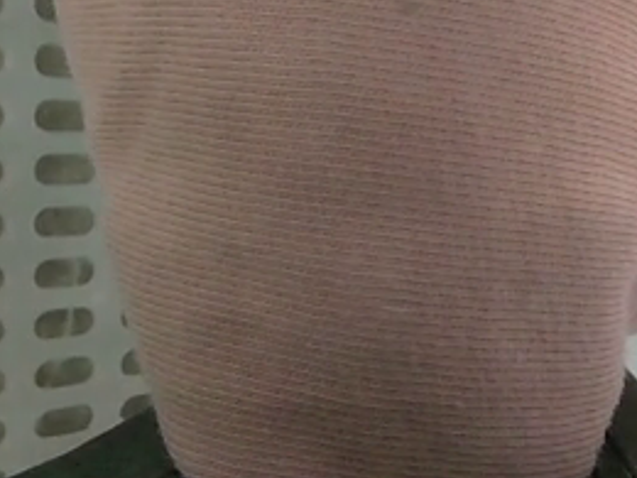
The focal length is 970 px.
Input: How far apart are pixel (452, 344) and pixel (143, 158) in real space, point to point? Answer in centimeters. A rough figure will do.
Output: 3 centimeters
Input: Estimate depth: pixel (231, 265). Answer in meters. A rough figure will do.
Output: 0.08 meters
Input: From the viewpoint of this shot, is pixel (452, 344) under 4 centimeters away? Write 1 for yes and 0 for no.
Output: 0
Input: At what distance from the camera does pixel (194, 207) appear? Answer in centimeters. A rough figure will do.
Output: 8 centimeters
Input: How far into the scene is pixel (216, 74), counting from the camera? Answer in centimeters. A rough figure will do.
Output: 8 centimeters
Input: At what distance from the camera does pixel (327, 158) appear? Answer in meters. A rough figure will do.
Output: 0.08 meters
